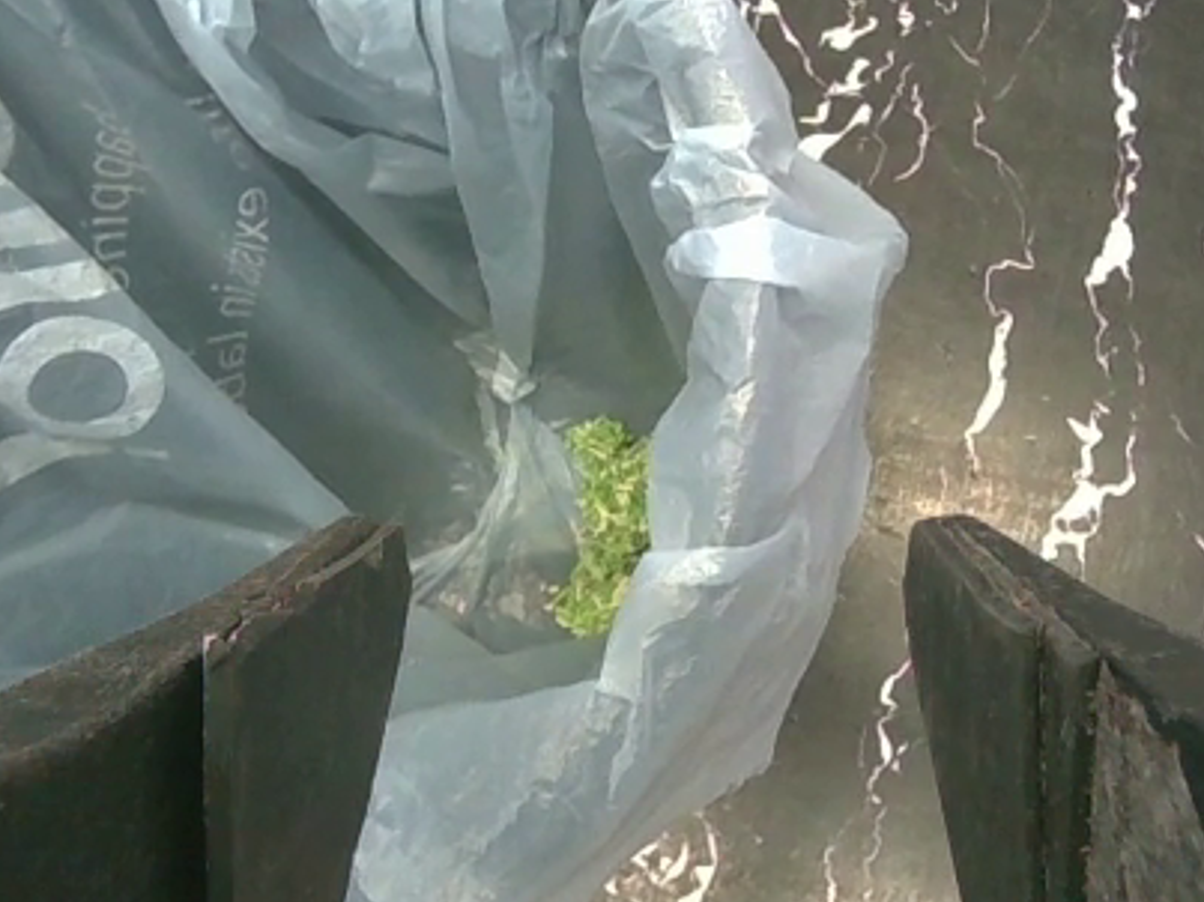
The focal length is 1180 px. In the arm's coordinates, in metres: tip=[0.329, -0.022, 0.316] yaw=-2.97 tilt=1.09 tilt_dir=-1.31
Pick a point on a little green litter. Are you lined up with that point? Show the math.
Little green litter: pixel (602, 527)
Where the gripper would land, going straight down: (657, 538)
Error right in the image ≈ -0.061 m
Error up in the image ≈ 0.023 m
Image right, in the arm's axes = (cos(yaw), sin(yaw)) = (cos(-2.97), sin(-2.97)) = (-0.985, -0.171)
Image up, in the arm's axes = (-sin(yaw), cos(yaw)) = (0.171, -0.985)
Move = error right × image right + error up × image up = -0.061 × (-0.985, -0.171) + 0.023 × (0.171, -0.985) = (0.064, -0.012) m
Target = tip + move = (0.329, -0.022) + (0.064, -0.012) = (0.393, -0.034) m
Length of the move = √(0.064² + (-0.012)²) = 0.065 m
Lined up (within 0.02 m)? 0.065 ≥ 0.02, so no
